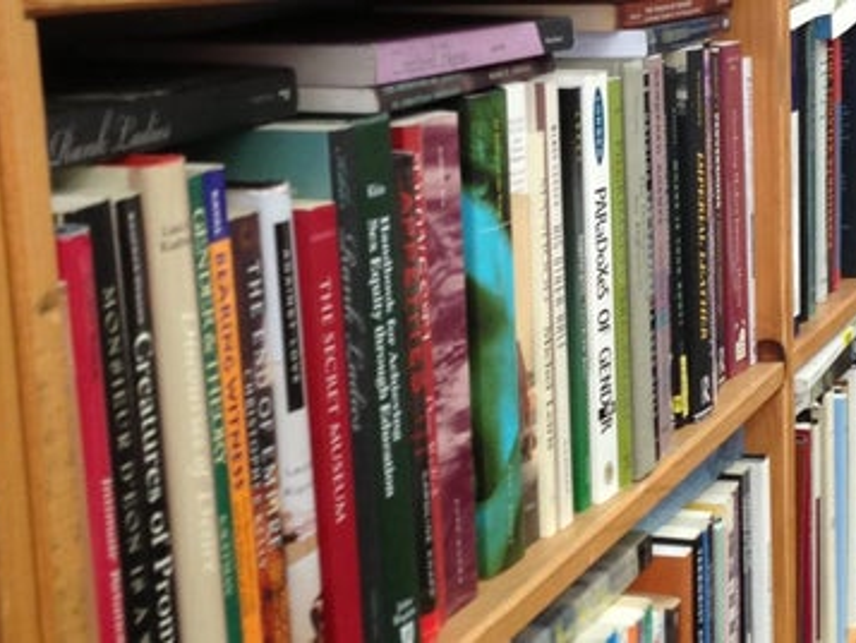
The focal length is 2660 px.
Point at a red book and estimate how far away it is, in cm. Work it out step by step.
Pixel: (739, 209)
Edge pixels: (734, 375), (739, 44)
Size in the image = sqrt((739 - 734)**2 + (375 - 44)**2) = 331 px
Real size ~ 21.5 cm
Depth = focal length * real size / size in the image = 2660 * 21.5 / 331 = 172.8 cm
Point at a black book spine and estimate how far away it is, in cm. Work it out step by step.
Pixel: (416, 363)
Edge pixels: (401, 152), (425, 613)
Size in the image = sqrt((425 - 401)**2 + (613 - 152)**2) = 462 px
Real size ~ 22.5 cm
Depth = focal length * real size / size in the image = 2660 * 22.5 / 462 = 129.5 cm
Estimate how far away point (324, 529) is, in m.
1.248
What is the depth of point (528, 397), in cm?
143.7
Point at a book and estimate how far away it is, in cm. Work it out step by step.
Pixel: (439, 351)
Edge pixels: (430, 111), (454, 610)
Size in the image = sqrt((454 - 430)**2 + (610 - 111)**2) = 500 px
Real size ~ 25.1 cm
Depth = focal length * real size / size in the image = 2660 * 25.1 / 500 = 133.5 cm
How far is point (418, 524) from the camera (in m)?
1.324
